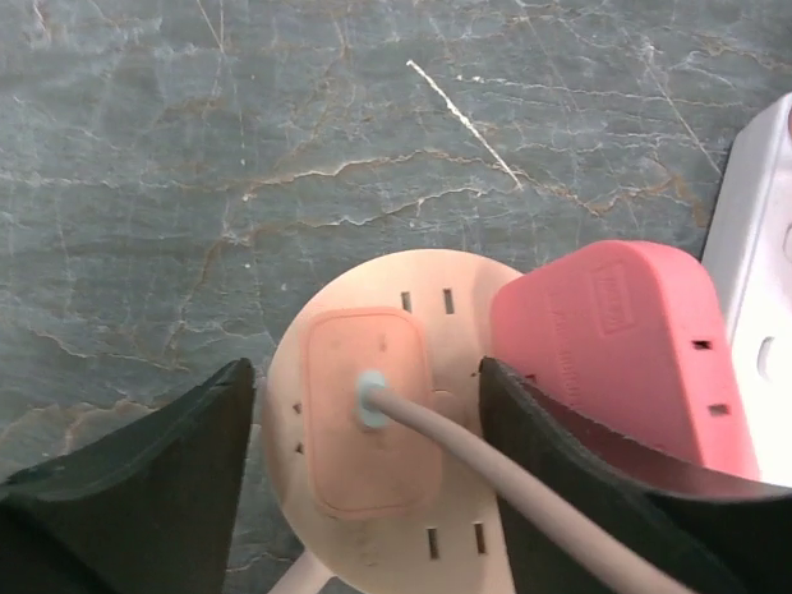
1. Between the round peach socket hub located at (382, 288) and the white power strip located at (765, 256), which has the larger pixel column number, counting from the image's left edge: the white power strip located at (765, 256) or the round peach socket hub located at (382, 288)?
the white power strip
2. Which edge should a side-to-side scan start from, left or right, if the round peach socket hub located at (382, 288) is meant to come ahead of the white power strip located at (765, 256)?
left
